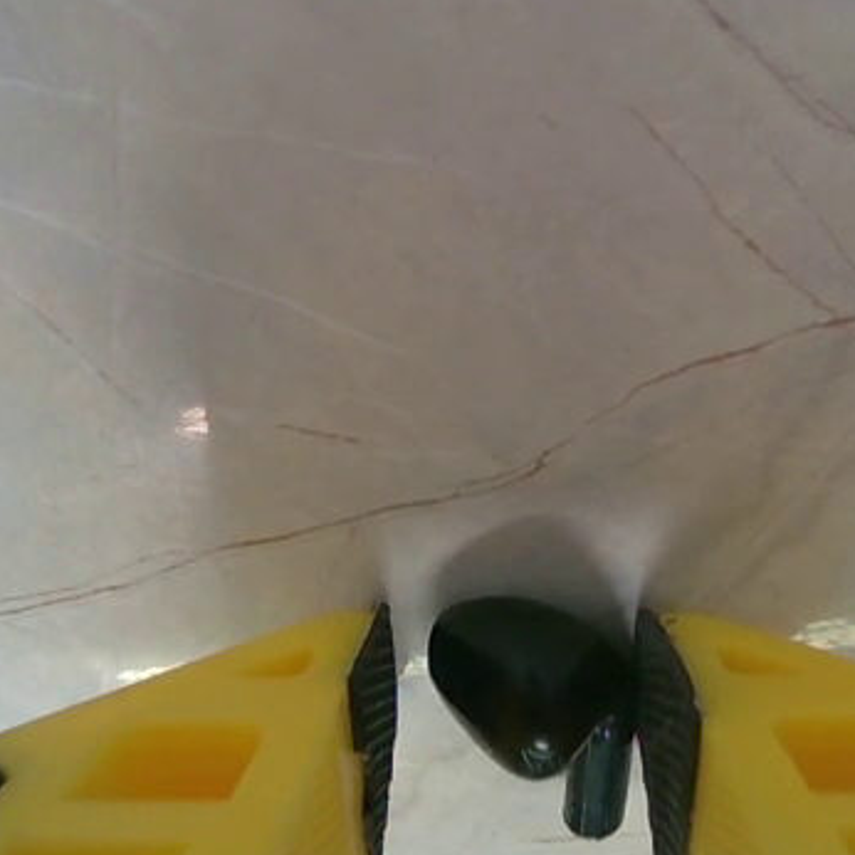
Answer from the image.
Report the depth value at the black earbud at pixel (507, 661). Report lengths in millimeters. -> 85
